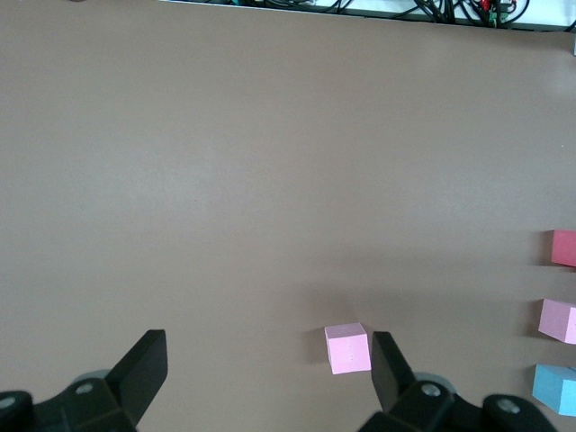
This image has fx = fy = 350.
**Question:** How much distance separates the camera from pixel x=93, y=197?
[1] 8 inches
[2] 14 inches
[3] 24 inches
**Answer:** 3

**Question:** Depth estimate for pixel x=111, y=40, please.
[1] 24 inches
[2] 35 inches
[3] 11 inches
[4] 16 inches
**Answer:** 1

**Question:** distance camera pixel x=507, y=176
[1] 53 inches
[2] 25 inches
**Answer:** 2

